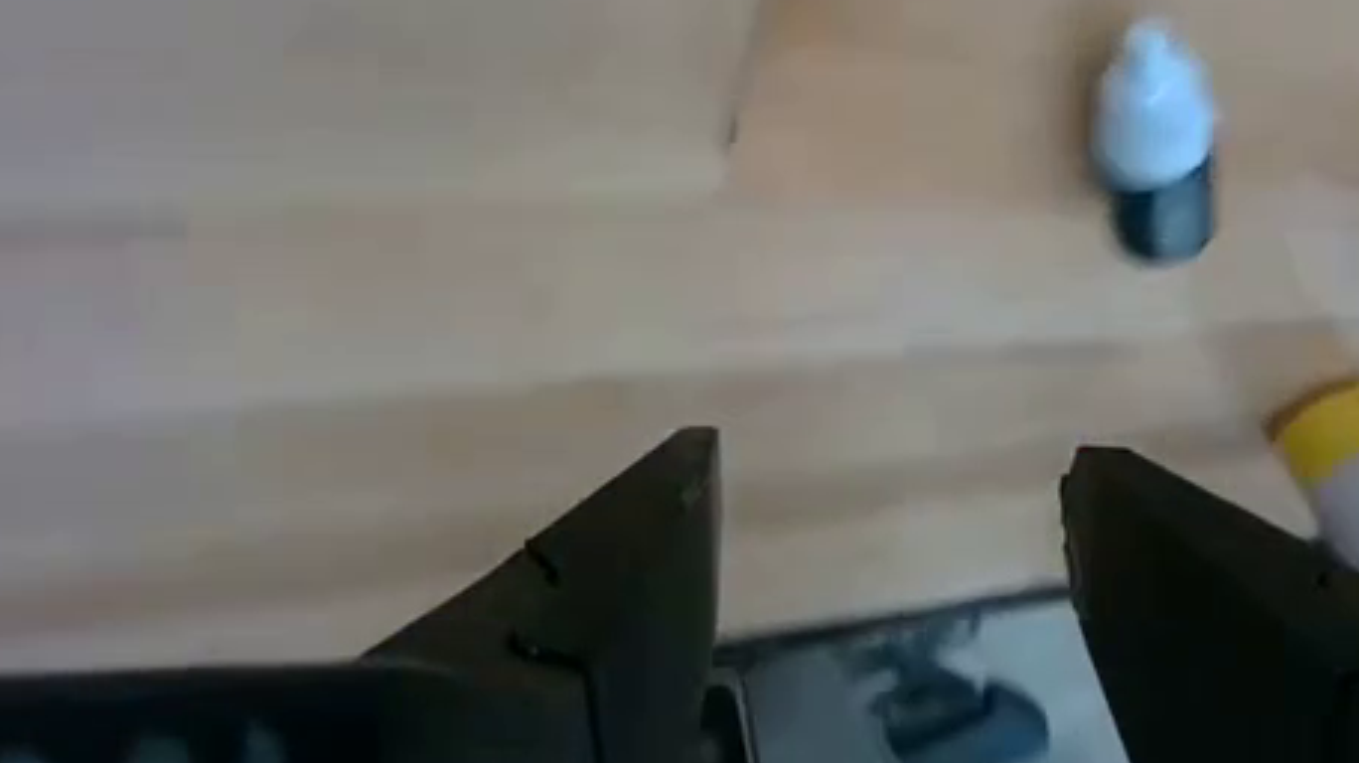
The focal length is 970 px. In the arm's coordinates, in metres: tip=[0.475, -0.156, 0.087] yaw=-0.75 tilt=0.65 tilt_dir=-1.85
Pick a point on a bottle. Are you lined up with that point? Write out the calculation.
Bottle: pixel (1154, 120)
Going straight down, the gripper lands at: (744, 112)
Gap right in the picture ≈ 0.060 m
Gap up in the picture ≈ -0.003 m
Picture right, in the arm's axes = (cos(yaw), sin(yaw)) = (cos(-0.75), sin(-0.75)) = (0.732, -0.682)
Picture up, in the arm's axes = (-sin(yaw), cos(yaw)) = (0.682, 0.732)
Move = gap right × picture right + gap up × picture up = 0.060 × (0.732, -0.682) + (-0.003) × (0.682, 0.732) = (0.042, -0.043) m
New position = tip + move = (0.475, -0.156) + (0.042, -0.043) = (0.517, -0.199) m
Distance to move = √(0.042² + (-0.043)²) = 0.060 m
Lined up (within 0.02 m)? 0.060 ≥ 0.02, so no
